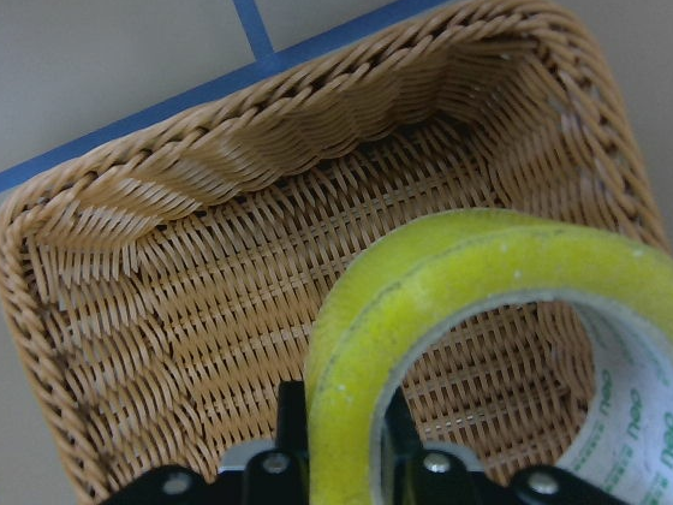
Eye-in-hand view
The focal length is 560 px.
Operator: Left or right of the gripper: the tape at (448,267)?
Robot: right
